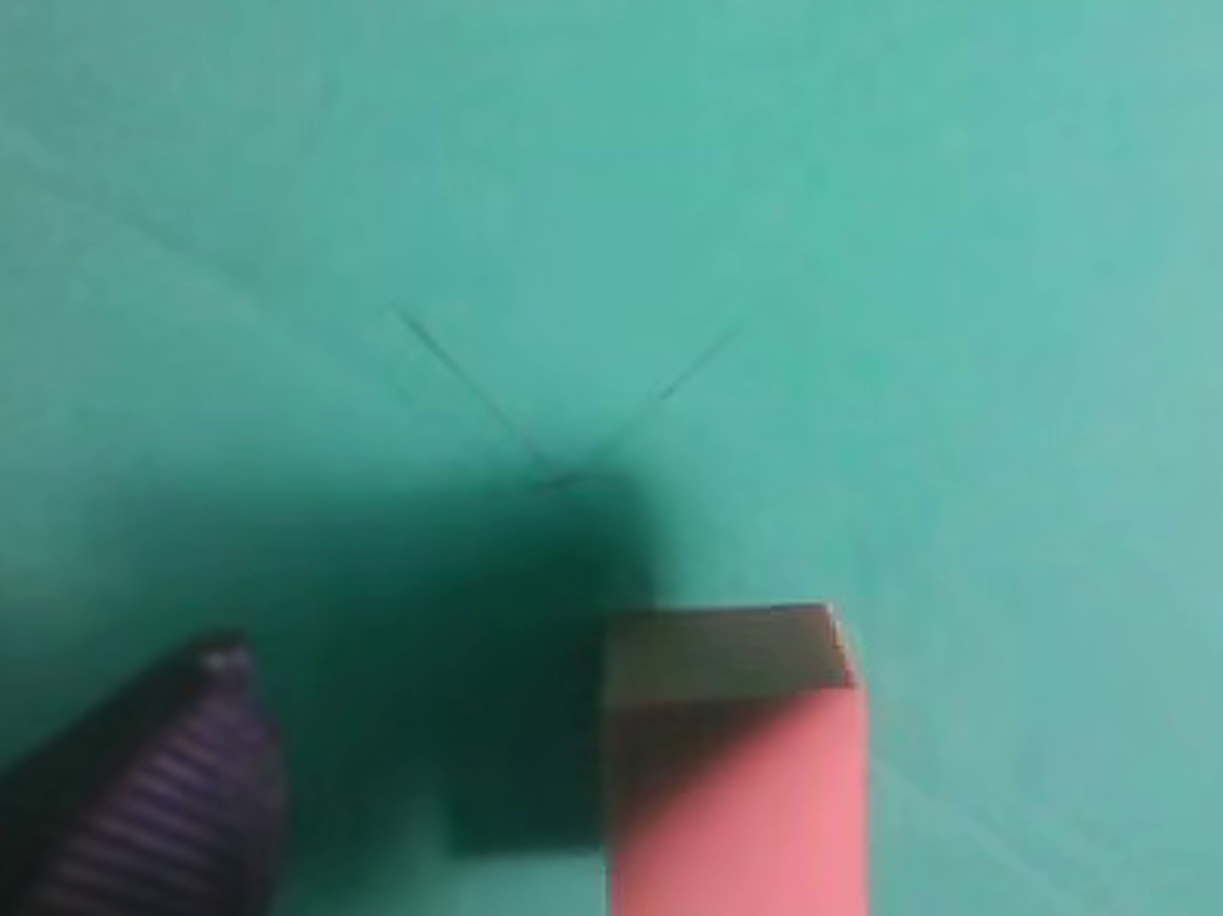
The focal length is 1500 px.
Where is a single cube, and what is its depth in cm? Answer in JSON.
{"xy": [735, 773], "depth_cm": 17.4}
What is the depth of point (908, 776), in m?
0.210
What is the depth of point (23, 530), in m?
0.192
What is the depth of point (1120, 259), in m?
0.200
